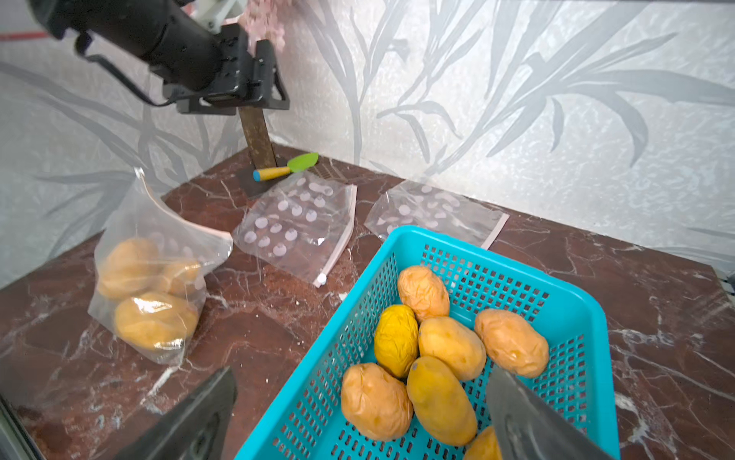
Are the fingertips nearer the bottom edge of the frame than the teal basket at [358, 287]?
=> Yes
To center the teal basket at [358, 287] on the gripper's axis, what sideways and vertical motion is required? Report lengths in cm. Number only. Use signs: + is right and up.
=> (-0.3, -11.2)
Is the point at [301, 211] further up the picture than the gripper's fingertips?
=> Yes
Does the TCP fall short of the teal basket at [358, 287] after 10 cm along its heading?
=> Yes
